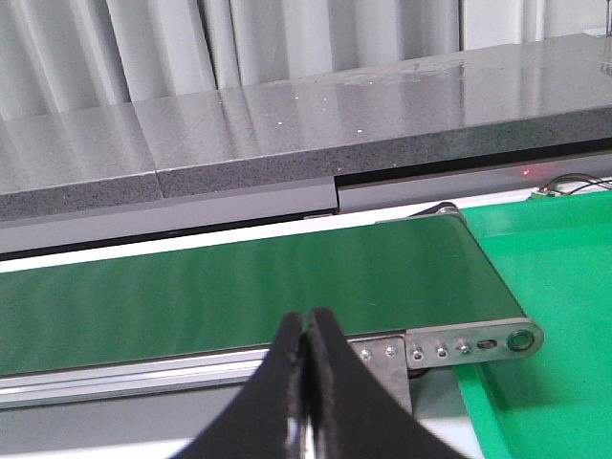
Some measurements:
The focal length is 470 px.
[INFO] the green tray @ (542,405) in-plane gripper correction: Right 15.2 cm and down 15.2 cm.
[INFO] jaw tips to the green tray @ (542,405) forward along the approach axis: 15.0 cm.
